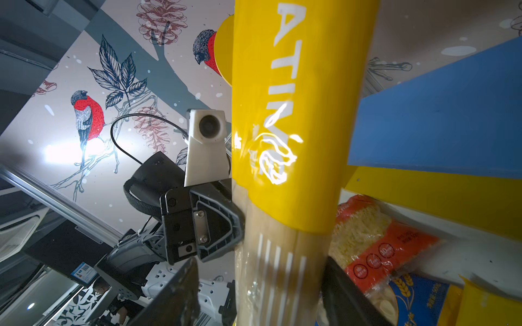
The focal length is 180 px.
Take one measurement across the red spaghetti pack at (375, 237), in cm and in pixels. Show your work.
Real size ≈ 16.7 cm
Opposite edges: (345, 202), (401, 266)
Size in the image = √((401 - 345)² + (266 - 202)²) = 85 px
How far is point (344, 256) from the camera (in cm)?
34.0
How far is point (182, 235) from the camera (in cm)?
17.6
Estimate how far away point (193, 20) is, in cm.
64.0
